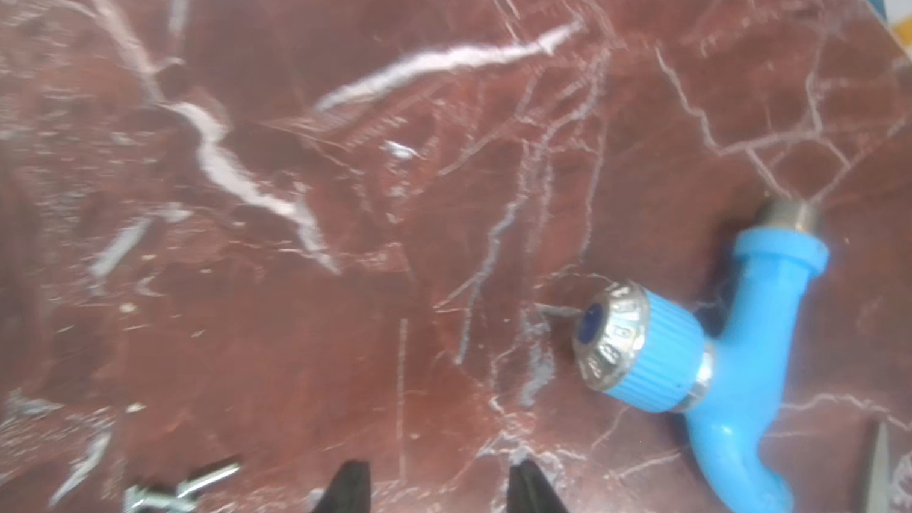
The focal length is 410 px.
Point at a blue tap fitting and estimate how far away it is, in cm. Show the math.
Pixel: (648, 358)
Edge pixels: (575, 337), (786, 366)
Size in pixels = √((786 - 575)² + (366 - 337)²) = 213 px
Actual size ≈ 7.4 cm
Depth = focal length × actual size / size in pixels = 410 × 7.4 / 213 = 14.2 cm
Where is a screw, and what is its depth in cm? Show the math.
Pixel: (203, 481)
Edge pixels: (176, 492), (239, 465)
Size in pixels = √((239 - 176)² + (492 - 465)²) = 69 px
Actual size ≈ 2.7 cm
Depth = focal length × actual size / size in pixels = 410 × 2.7 / 69 = 16.0 cm
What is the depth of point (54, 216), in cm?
19.0
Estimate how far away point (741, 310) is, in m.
0.15
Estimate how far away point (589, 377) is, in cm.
14.3
